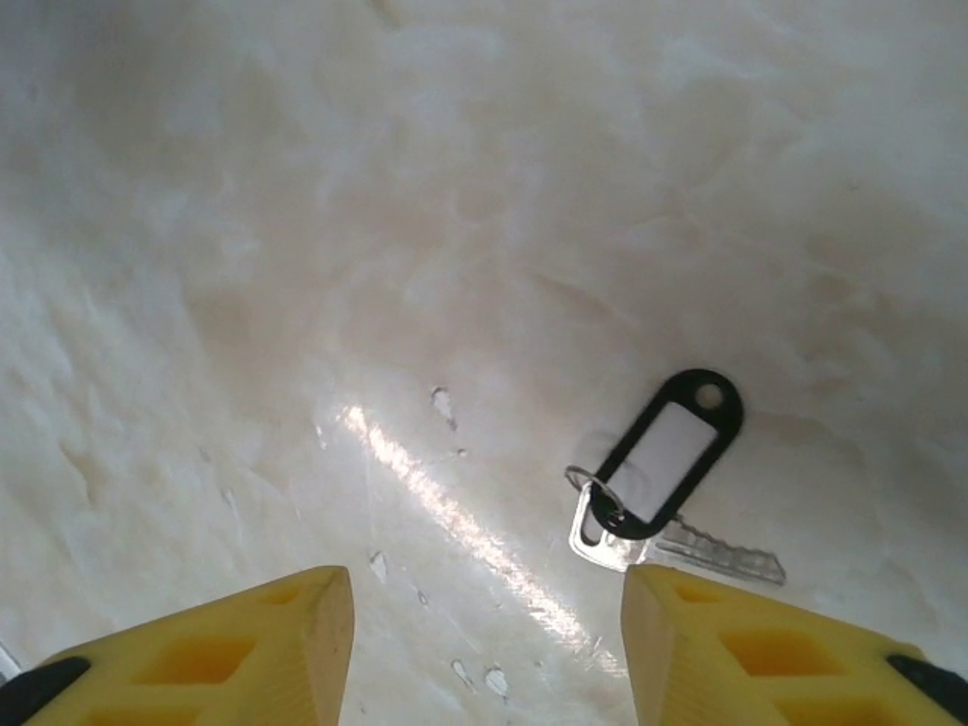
Q1. On which side should I place a label so it sits over the key at pixel 684,549, left or right?
A1. right

Q2. Viewing the camera frame through a mirror by mistake, on which side of the gripper would the dark oval tag at pixel 669,451 seem to be, right or left?
A2. left

